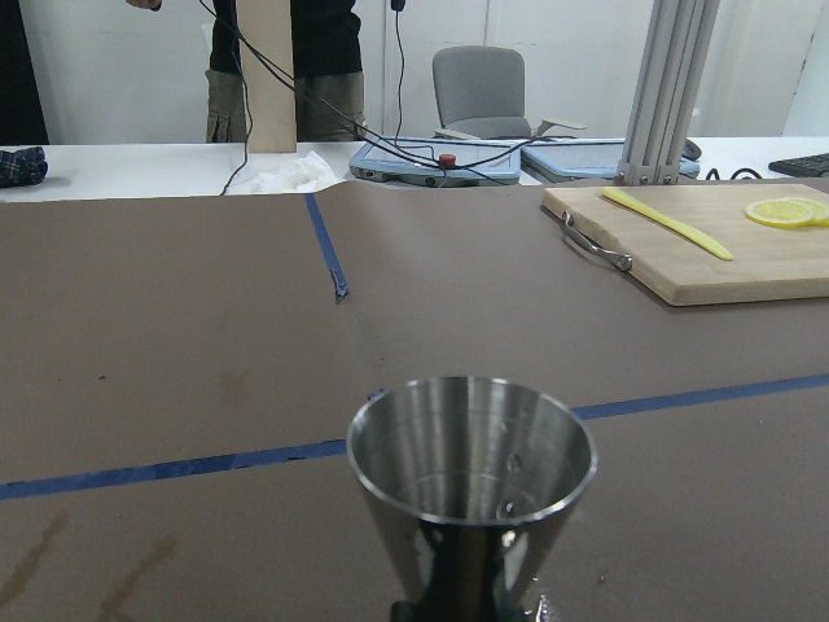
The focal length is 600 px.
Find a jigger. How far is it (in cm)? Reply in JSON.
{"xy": [473, 467], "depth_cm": 18.9}
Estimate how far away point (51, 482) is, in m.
0.262
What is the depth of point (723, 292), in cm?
43.9
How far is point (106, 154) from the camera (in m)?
1.126
